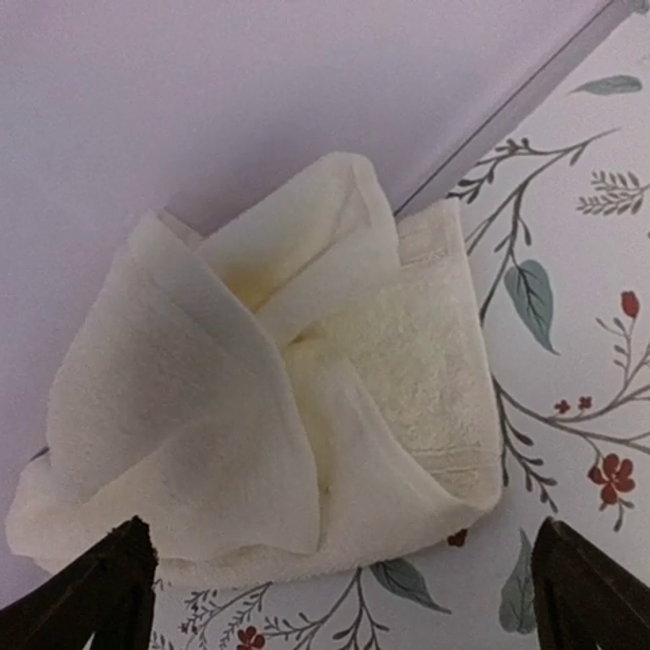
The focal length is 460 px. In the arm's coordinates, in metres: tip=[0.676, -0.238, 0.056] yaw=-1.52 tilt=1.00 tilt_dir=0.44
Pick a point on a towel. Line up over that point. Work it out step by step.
Towel: at (271, 392)
Going straight down, the gripper lands at: (420, 543)
Gap right in the picture ≈ -0.031 m
Gap up in the picture ≈ 0.046 m
Picture right, in the arm's axes = (cos(yaw), sin(yaw)) = (cos(-1.52), sin(-1.52)) = (0.051, -0.999)
Picture up, in the arm's axes = (-sin(yaw), cos(yaw)) = (0.999, 0.051)
Move = gap right × picture right + gap up × picture up = -0.031 × (0.051, -0.999) + 0.046 × (0.999, 0.051) = (0.044, 0.033) m
Target = tip + move = (0.676, -0.238) + (0.044, 0.033) = (0.720, -0.205) m
Distance to move = √(0.044² + 0.033²) = 0.055 m
Already lined up (within 0.02 m)? 0.055 ≥ 0.02, so no
